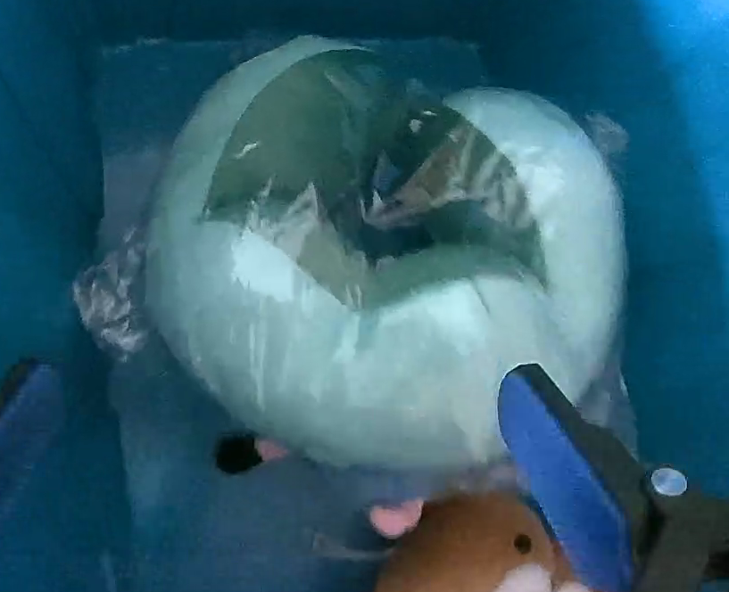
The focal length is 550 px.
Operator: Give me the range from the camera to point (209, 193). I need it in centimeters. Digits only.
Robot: 21.9
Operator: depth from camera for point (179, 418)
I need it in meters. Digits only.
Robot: 0.308
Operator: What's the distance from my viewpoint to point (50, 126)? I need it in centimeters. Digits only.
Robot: 20.9
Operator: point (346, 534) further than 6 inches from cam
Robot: Yes
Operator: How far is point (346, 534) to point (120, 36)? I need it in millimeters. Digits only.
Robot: 362
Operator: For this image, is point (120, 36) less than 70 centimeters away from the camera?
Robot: Yes
